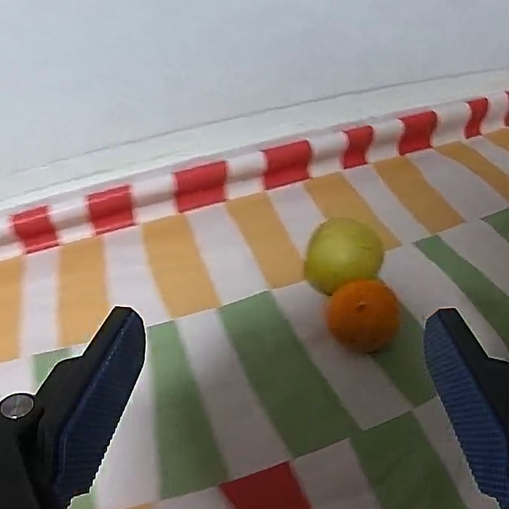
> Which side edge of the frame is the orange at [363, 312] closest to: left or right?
Right
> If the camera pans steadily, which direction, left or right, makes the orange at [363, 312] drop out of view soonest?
Left
